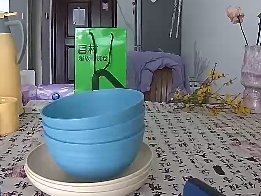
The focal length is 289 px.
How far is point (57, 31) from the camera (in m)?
5.385
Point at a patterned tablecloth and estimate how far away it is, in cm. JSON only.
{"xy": [229, 162], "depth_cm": 52.6}
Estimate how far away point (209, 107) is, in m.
0.983
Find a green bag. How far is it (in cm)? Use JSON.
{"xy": [100, 63], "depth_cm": 96.7}
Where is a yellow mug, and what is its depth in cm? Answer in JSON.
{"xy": [0, 115], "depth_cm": 68.7}
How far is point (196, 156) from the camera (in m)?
0.558
